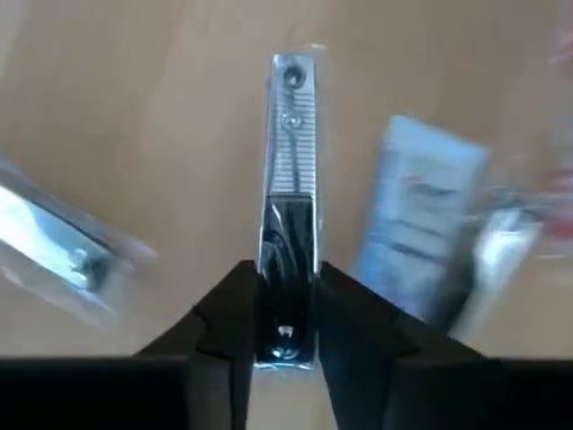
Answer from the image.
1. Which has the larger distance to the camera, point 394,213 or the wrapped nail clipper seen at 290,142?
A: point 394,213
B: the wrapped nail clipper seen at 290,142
A
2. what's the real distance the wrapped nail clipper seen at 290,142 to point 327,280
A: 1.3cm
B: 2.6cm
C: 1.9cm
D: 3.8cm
D
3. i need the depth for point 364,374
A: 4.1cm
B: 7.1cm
B
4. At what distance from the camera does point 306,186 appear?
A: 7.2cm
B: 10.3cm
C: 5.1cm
B
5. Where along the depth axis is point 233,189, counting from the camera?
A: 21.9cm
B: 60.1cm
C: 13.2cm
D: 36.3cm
C
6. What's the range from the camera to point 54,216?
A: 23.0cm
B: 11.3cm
B
